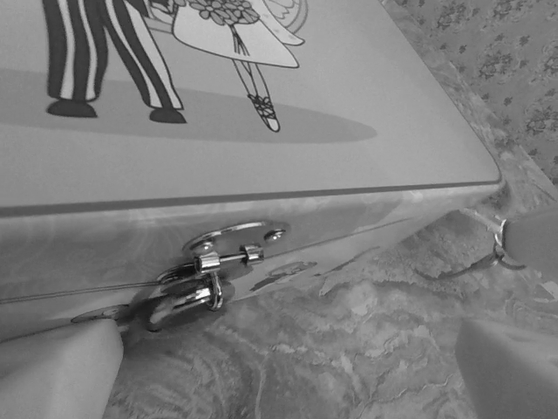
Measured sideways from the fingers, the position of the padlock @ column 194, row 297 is 2.3 cm to the left.
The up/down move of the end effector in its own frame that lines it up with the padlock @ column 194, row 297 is 1.8 cm up.
